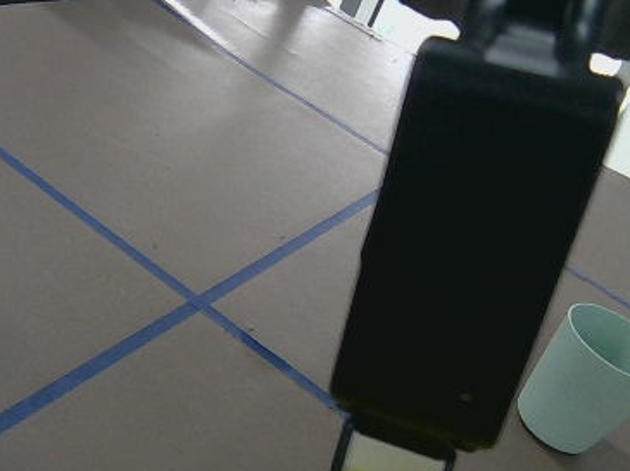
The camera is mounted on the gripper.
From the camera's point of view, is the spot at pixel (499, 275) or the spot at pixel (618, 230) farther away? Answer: the spot at pixel (618, 230)
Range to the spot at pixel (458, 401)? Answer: 143 millimetres
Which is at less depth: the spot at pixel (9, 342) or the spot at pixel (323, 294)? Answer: the spot at pixel (9, 342)
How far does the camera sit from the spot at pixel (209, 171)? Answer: 685 millimetres
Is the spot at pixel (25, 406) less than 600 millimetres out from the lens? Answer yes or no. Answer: yes
